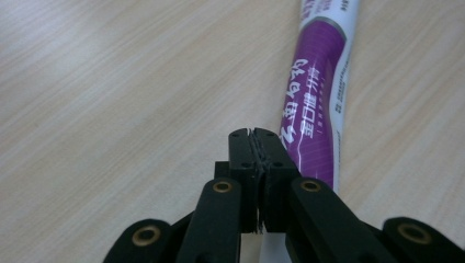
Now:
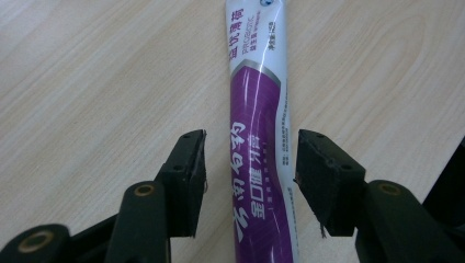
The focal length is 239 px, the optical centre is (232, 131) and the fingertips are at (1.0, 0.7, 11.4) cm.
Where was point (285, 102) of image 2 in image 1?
[347, 59]
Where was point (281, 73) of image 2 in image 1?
[348, 30]
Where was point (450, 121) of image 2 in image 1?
out of view
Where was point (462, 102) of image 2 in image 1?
out of view
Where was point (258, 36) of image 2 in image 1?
[332, 1]
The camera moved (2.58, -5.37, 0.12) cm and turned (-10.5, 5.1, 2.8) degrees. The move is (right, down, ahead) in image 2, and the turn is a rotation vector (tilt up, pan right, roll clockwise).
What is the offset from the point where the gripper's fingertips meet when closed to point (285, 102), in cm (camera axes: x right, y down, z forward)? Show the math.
In image 1: (347, 59)
Lens distortion: small
Without the rotation = (347, 59) rotated by (10.5, -5.1, -2.8) degrees = (325, 6)
Disparity in y = 6 - 102 = -96 px
Pixels from centre = 6 - 131 = -125 px
Depth = (focal length × move down - pixels from centre × move ahead) / disparity = (239 × (-5.37) - (-125) × 0.12) / (-96) = (-1283.43 - (-15)) / (-96) = -1268.43 / (-96) = 13.2 cm
Right of the camera = (x - centre x) × depth / focal length = (285 - 232) × 13.2 / 239 = 2.9 cm
Down from the camera = (y - centre y) × depth / focal length = (102 - 131) × 13.2 / 239 = -1.6 cm
Offset = (right, down, depth) - fingertips = (2.9, -1.6, 13.2) - (1.0, 0.7, 11.4) = (1.9, -2.3, 1.8) cm
Between the fingers? no
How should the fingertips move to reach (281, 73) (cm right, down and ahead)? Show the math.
In image 1: (348, 30)
Lens distortion: small
Without the rotation = (348, 30) rotated by (10.5, -5.1, -2.8) degrees = (327, -27)
Disparity in y = -27 - 73 = -100 px
Pixels from centre = -27 - 131 = -158 px
Depth = (focal length × move down - pixels from centre × move ahead) / disparity = (239 × (-5.37) - (-158) × 0.12) / (-100) = (-1283.43 - (-18.96)) / (-100) = -1264.47 / (-100) = 12.6 cm
Right of the camera = (x - centre x) × depth / focal length = (281 - 232) × 12.6 / 239 = 2.6 cm
Down from the camera = (y - centre y) × depth / focal length = (73 - 131) × 12.6 / 239 = -3.1 cm
Offset = (right, down, depth) - fingertips = (2.6, -3.1, 12.6) - (1.0, 0.7, 11.4) = (1.6, -3.8, 1.2) cm
Between the fingers? no
